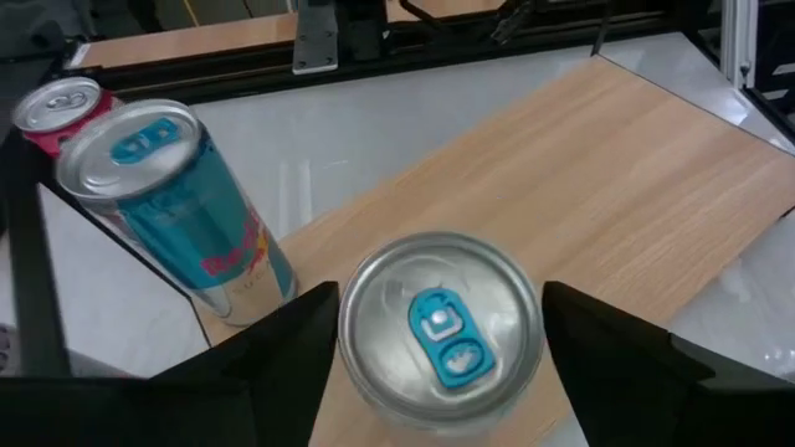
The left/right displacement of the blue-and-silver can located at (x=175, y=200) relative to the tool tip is 0.09 metres to the left.
